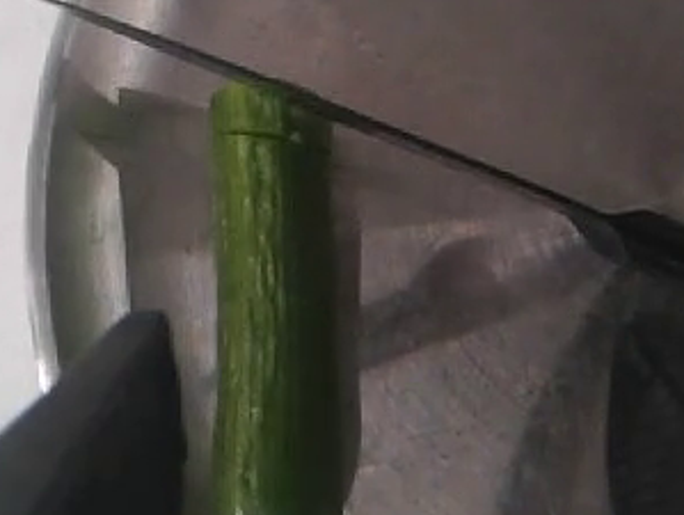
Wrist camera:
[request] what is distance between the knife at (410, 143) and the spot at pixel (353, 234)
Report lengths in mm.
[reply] 23 mm
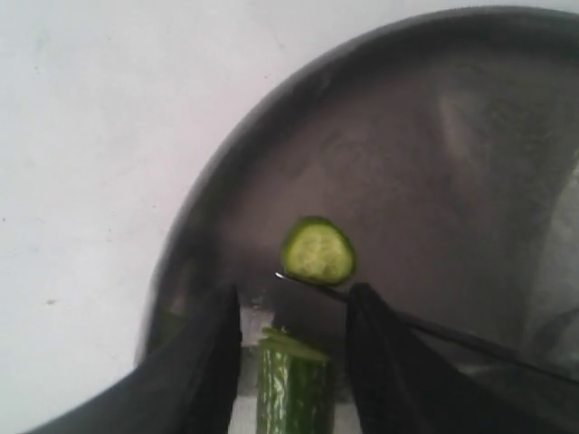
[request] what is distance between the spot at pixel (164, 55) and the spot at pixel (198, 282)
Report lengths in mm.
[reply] 95 mm
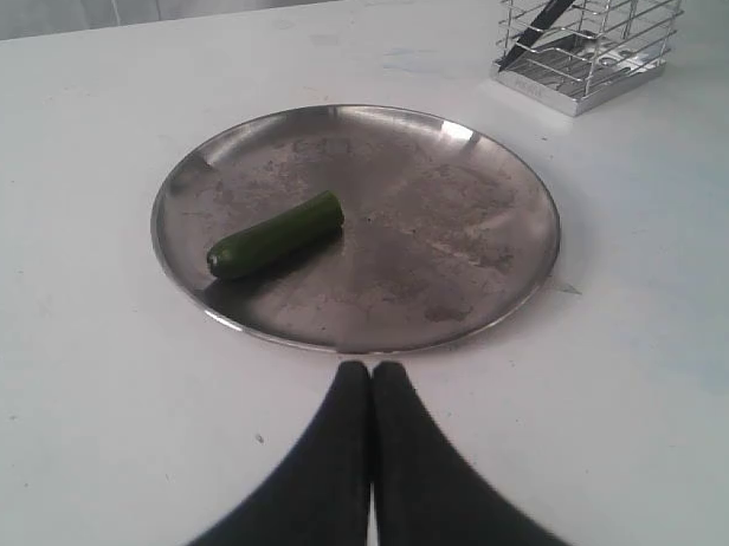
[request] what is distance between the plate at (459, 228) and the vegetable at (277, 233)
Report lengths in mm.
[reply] 121 mm
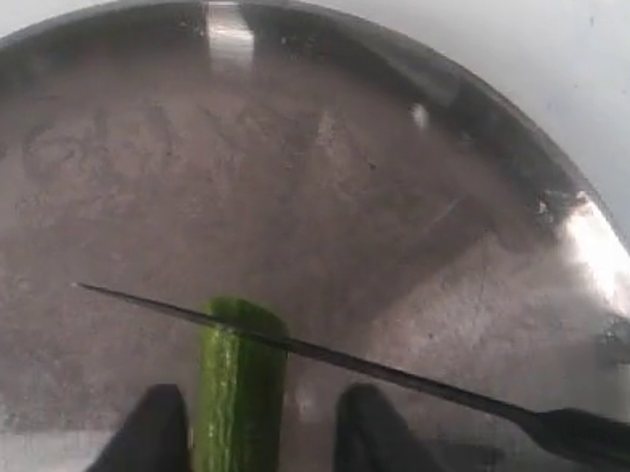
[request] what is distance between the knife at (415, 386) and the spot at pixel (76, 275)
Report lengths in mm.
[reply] 108 mm
